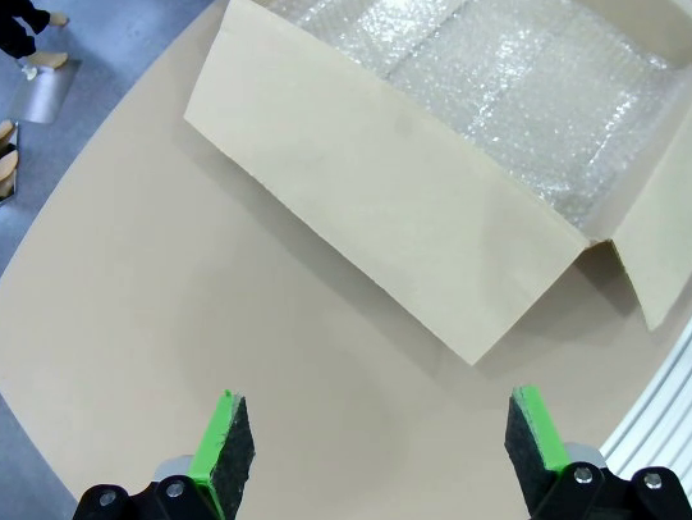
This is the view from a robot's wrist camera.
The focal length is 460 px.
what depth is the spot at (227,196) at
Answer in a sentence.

The distance from the camera to the spot at (227,196) is 427 millimetres.

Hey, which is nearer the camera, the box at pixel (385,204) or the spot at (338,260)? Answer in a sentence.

Looking at the box at pixel (385,204) and the spot at (338,260), what sits nearer the lens is the box at pixel (385,204).

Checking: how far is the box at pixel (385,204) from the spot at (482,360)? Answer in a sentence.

The straight-line distance between the box at pixel (385,204) and the spot at (482,360) is 156 millimetres.

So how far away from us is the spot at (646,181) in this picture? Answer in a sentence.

The range from the camera to the spot at (646,181) is 274 millimetres.

